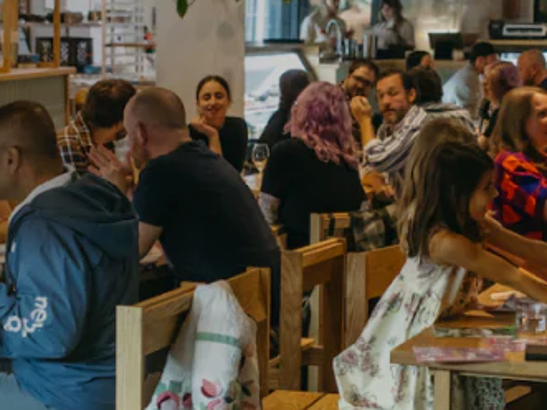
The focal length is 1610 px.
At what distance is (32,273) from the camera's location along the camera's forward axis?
11.7ft

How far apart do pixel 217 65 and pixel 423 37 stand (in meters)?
1.19

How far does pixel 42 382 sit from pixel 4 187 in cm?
46

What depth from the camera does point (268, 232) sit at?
15.8ft

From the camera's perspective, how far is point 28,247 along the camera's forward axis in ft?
11.7

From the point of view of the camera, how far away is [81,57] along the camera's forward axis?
880 centimetres

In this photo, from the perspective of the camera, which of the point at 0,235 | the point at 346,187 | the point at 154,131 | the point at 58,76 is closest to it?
the point at 0,235

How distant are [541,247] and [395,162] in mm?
1982

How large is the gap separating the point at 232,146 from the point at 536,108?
201 centimetres

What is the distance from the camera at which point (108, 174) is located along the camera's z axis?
5.09 m

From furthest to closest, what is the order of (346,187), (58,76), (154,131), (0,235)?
(58,76) > (346,187) > (154,131) > (0,235)

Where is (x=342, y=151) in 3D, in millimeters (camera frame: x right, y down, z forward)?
(257, -199, 5985)

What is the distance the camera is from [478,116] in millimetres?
8740

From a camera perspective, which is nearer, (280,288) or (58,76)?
(280,288)

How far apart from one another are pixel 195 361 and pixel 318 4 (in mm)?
4925

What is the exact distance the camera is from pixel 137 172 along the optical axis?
195 inches

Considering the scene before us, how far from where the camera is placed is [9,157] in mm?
3747

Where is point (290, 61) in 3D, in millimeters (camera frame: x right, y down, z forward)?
(85, -742, 8373)

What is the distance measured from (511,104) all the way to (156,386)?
241 centimetres

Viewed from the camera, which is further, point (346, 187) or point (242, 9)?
point (242, 9)

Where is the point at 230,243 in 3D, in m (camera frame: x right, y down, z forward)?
(-0.13, 0.11, 4.68)

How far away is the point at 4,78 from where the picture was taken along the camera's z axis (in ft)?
22.8

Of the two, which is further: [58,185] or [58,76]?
[58,76]
